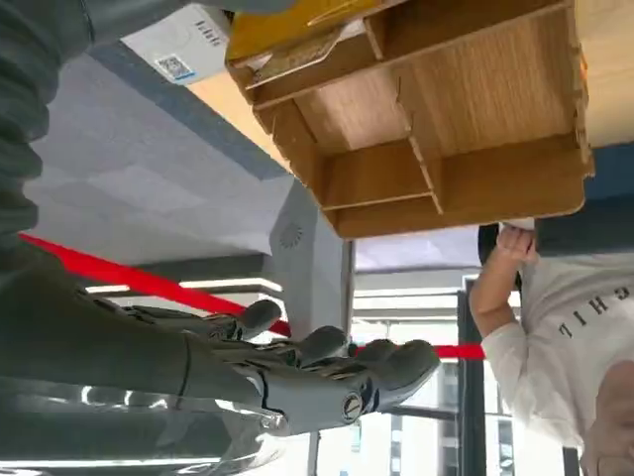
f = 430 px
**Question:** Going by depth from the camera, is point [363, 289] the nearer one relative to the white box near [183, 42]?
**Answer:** No

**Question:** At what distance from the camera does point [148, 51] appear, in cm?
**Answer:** 33.5 cm

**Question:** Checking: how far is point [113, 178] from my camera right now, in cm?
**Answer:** 243.3 cm

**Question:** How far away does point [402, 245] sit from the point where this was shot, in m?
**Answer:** 3.068 m

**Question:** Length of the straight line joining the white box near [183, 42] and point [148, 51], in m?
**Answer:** 0.034 m

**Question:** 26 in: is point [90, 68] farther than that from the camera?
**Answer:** Yes

